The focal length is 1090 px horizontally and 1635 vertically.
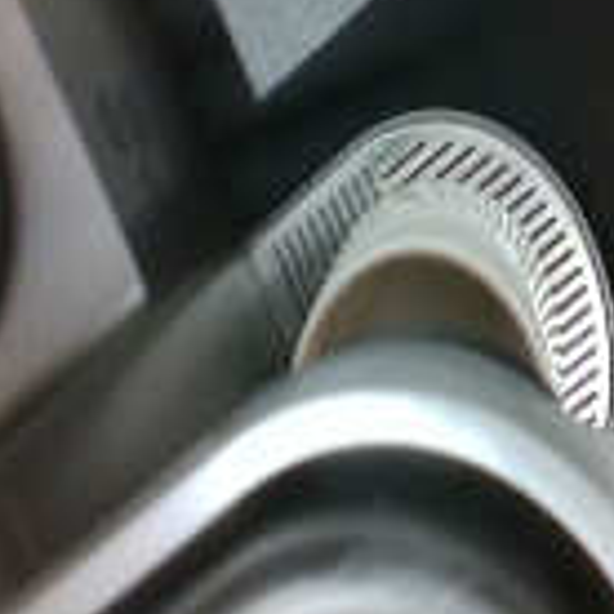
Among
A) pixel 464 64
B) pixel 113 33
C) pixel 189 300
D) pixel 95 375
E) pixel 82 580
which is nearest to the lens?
pixel 82 580

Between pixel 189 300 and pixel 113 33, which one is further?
pixel 113 33

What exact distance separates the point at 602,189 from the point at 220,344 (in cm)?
17.2

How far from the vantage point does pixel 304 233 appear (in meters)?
0.465

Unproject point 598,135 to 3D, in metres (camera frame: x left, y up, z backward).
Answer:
(-0.124, 0.049, -0.457)

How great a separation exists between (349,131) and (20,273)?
0.526 feet

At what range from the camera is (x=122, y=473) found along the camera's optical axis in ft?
1.013

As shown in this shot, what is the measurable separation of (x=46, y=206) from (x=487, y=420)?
0.213 m

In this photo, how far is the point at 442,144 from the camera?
447mm

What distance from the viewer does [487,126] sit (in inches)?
17.45

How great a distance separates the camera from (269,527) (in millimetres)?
196

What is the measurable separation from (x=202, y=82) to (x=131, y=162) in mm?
98

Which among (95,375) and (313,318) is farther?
(313,318)

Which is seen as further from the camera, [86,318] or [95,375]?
[86,318]

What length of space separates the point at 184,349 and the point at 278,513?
0.182m

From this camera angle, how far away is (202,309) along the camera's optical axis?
0.404m

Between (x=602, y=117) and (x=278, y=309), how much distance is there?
149 mm

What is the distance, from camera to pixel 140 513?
0.208 m

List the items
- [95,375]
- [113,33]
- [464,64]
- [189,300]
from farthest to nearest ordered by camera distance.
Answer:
[464,64] > [113,33] > [189,300] > [95,375]

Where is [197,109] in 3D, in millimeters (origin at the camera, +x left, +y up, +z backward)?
(48, 58, -483)

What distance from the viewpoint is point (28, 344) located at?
0.369 meters

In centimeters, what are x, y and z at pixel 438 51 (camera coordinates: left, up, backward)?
(-5.6, 7.3, -46.4)

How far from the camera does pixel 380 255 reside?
37.4 cm
